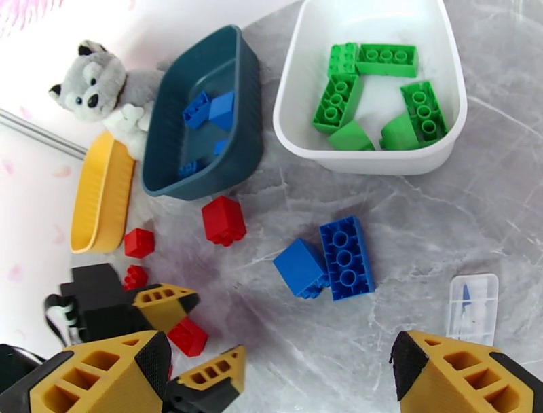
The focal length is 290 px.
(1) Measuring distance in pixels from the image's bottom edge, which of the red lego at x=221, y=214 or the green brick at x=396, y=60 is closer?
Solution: The red lego.
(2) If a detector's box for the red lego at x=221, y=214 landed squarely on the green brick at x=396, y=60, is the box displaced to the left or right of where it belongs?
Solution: Right.
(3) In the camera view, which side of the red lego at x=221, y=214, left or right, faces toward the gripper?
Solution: Right.
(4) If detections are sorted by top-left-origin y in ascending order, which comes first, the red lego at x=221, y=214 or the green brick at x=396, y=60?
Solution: The green brick.
